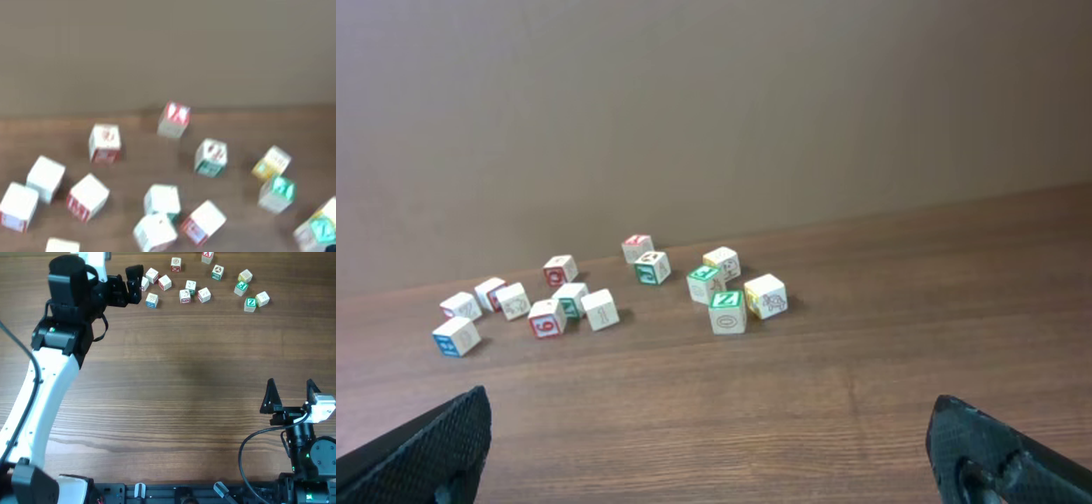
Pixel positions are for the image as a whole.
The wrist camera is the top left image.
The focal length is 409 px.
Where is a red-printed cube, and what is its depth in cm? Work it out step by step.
Location: (202, 223)
Edge pixels: (188, 237), (217, 208)
Apparent span = √((217 - 188)² + (237 - 208)²) = 41 px
Actual span ≈ 4.5 cm
Depth = focal length × actual span / apparent span = 409 × 4.5 / 41 = 44.9 cm
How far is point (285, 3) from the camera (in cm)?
45.7
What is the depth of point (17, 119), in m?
0.488
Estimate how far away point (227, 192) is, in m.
0.503
